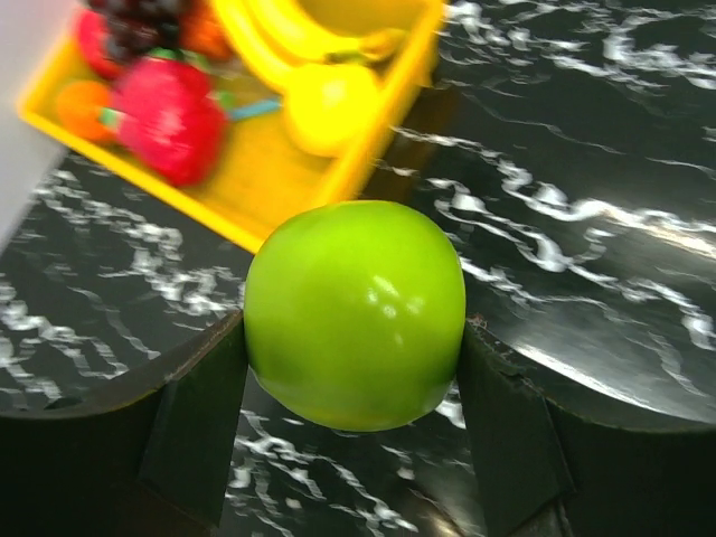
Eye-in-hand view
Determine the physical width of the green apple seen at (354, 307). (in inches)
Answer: roughly 2.6 inches
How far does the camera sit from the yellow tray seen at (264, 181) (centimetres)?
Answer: roughly 40.7 centimetres
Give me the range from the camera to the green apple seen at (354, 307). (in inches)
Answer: roughly 4.7 inches
